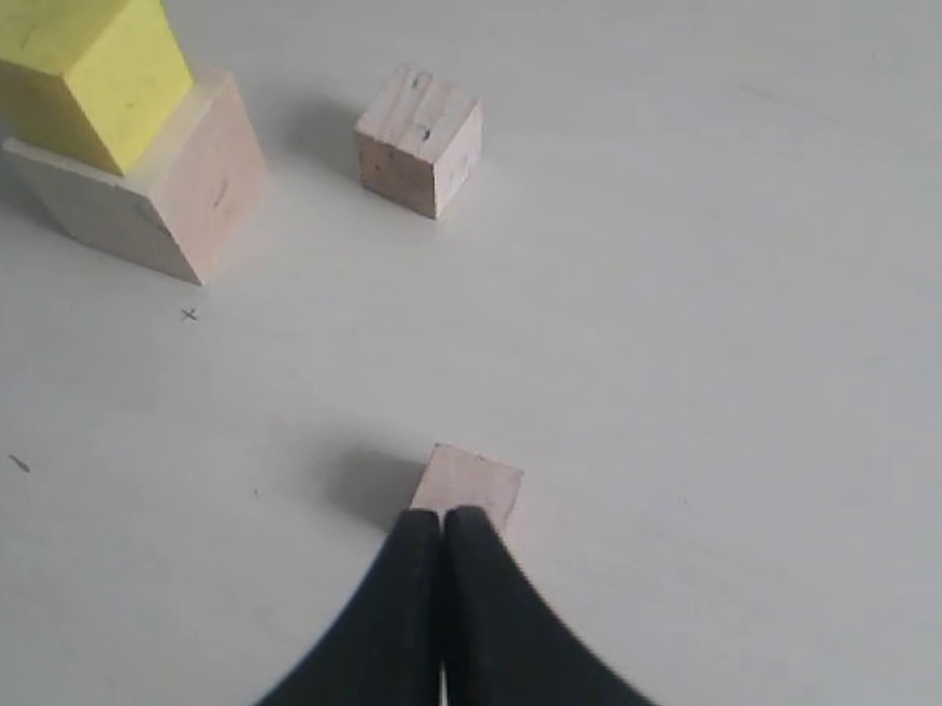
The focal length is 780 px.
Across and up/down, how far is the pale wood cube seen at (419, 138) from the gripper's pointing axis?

0.2 inches to the left; 1.4 inches up

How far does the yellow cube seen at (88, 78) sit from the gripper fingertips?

~10.6 inches

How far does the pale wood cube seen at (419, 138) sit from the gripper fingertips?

~11.9 inches

